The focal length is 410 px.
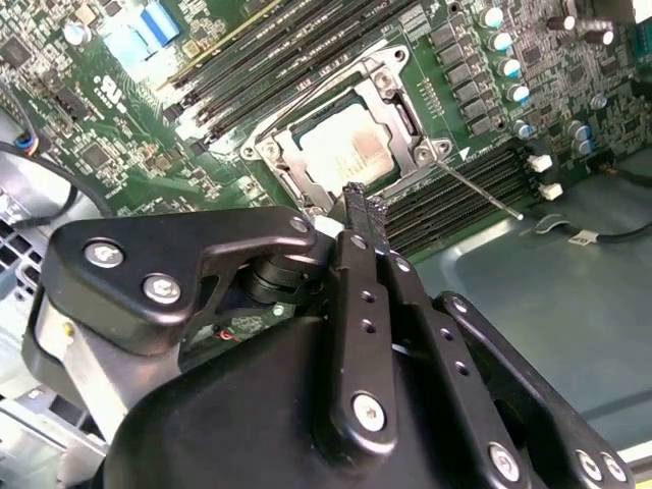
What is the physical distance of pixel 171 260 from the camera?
7.7cm

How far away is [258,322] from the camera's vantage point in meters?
0.289

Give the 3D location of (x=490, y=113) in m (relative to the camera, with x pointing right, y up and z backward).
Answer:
(0.089, 0.069, -0.216)

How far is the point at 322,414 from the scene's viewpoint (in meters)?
0.062

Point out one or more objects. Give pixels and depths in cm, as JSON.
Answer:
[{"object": "cpu cover", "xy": [392, 86], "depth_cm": 20.4}]

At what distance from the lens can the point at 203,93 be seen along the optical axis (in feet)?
0.669

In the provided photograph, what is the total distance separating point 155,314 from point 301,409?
0.028 m

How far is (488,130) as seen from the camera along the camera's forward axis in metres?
0.222

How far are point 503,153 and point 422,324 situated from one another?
166mm

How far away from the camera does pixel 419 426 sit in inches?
2.88

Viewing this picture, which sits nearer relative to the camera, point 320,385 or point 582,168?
point 320,385

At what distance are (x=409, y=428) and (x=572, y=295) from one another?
159mm

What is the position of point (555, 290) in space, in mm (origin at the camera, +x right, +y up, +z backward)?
(115, -24, -199)

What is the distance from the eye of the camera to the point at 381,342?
0.261 ft

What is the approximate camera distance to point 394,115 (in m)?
0.210

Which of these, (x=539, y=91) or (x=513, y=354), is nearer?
(x=513, y=354)

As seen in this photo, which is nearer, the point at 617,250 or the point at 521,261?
the point at 617,250

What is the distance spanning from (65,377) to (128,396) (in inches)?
0.97
